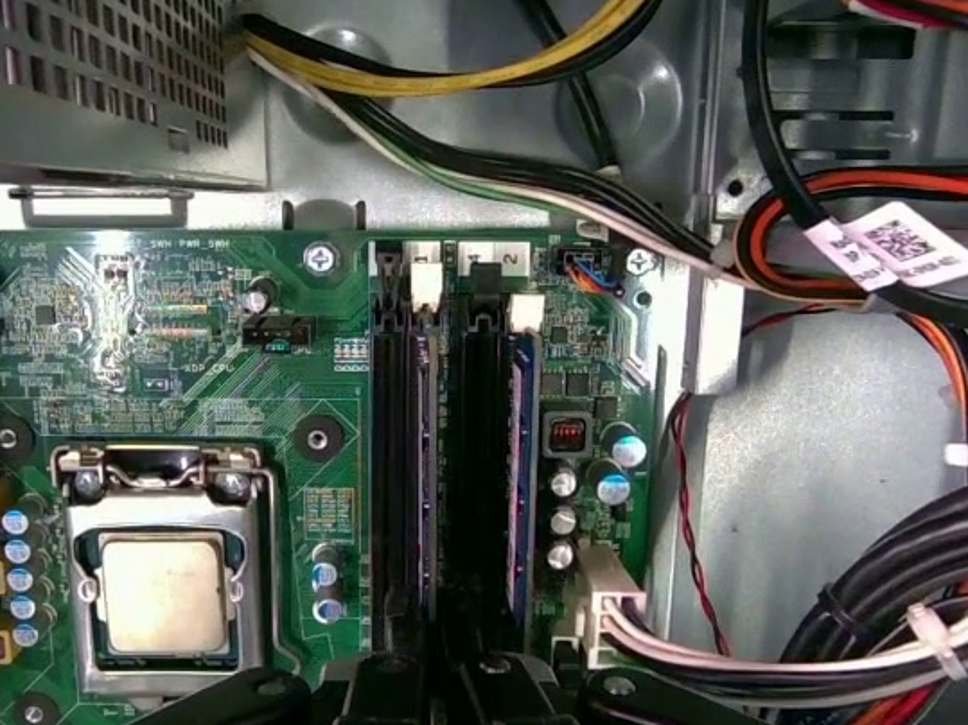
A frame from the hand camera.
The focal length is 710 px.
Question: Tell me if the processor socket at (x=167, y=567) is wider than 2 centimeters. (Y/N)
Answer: Y

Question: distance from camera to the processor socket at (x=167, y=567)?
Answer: Somewhere near 6.7 inches.

